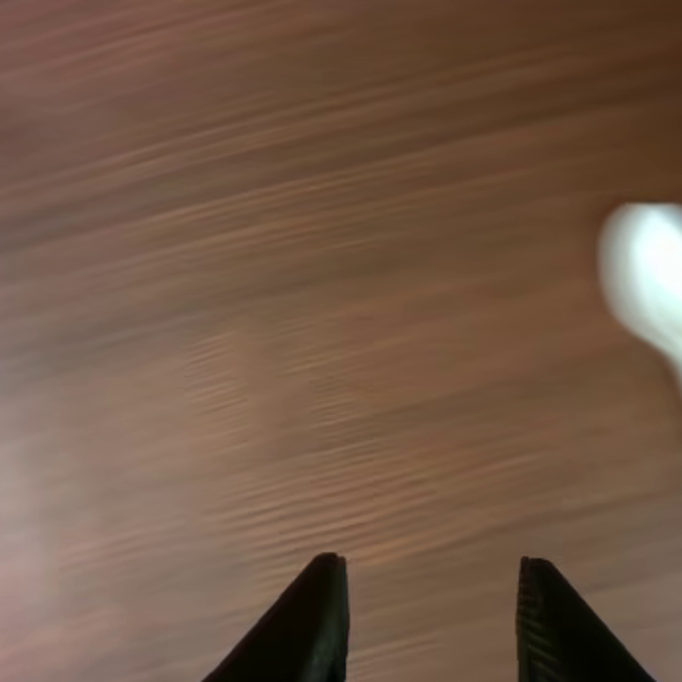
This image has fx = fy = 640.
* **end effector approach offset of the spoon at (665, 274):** 0.145 metres.
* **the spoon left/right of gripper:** Right.
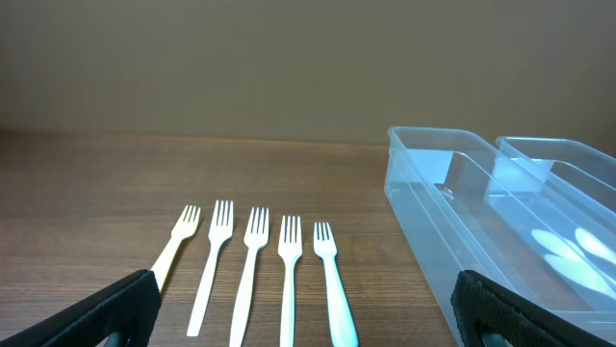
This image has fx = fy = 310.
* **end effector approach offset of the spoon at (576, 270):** 0.195 metres.
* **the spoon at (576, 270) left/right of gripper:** Right.
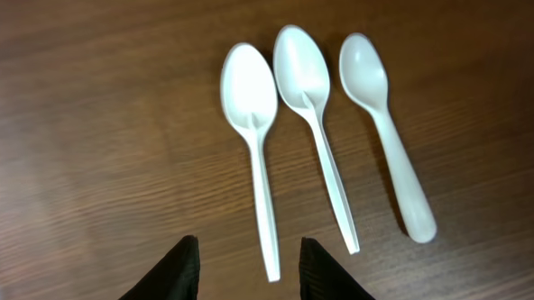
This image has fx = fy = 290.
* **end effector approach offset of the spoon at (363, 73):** 0.139 metres.
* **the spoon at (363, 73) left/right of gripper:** Right.
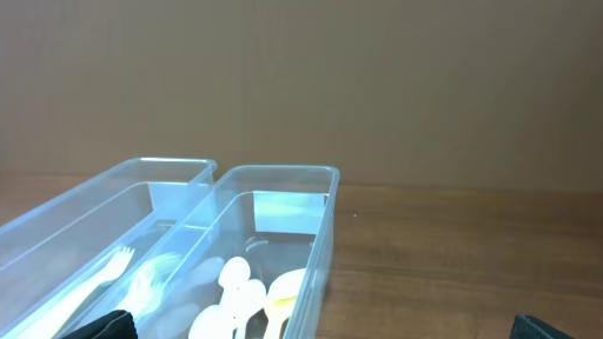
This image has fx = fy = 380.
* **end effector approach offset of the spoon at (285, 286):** 0.236 metres.
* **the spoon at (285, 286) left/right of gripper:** Left.
